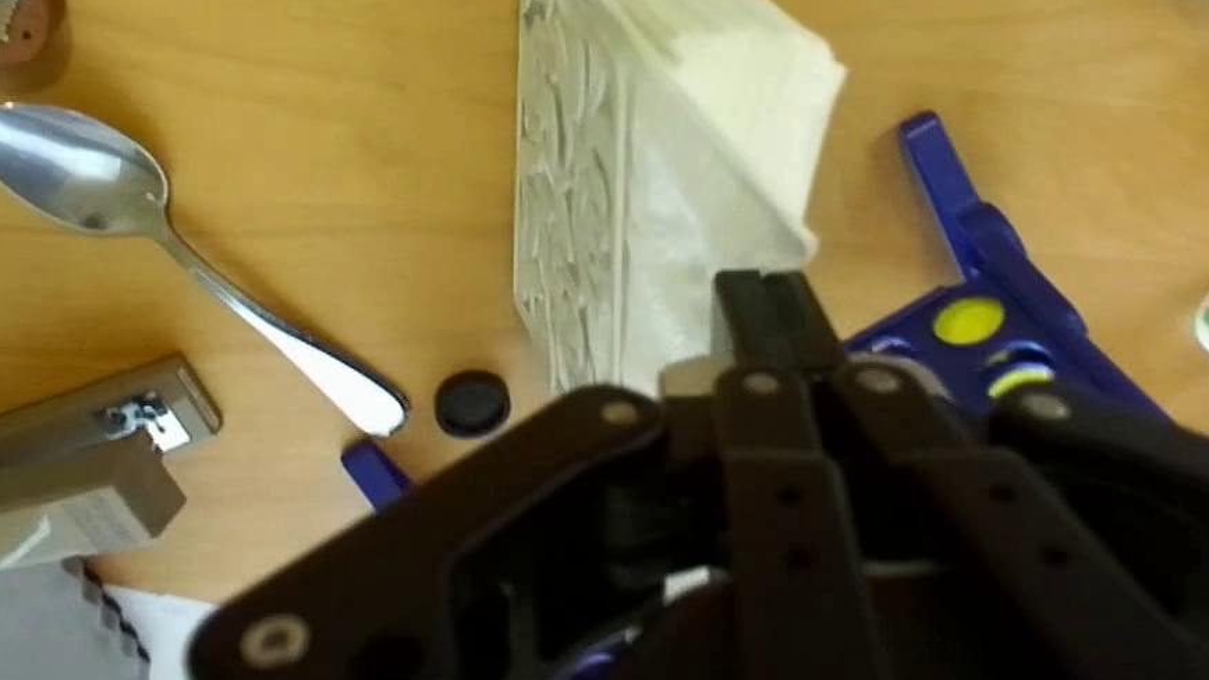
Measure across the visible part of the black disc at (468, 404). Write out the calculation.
Real size: about 3.2 cm
Edge pixels: (433, 404), (511, 404)
Size in the image = 511 - 433 = 78 px
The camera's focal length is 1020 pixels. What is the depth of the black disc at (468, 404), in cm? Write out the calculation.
Distance = focal length * real size / size in the image = 1020 * 3.2 / 78 = 41.8 cm
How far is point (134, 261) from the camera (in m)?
0.367
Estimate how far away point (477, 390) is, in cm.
42.0
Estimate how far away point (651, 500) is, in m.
0.121
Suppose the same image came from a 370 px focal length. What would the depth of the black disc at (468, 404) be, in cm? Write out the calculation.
Distance = focal length * real size / size in the image = 370 * 3.2 / 78 = 15.2 cm
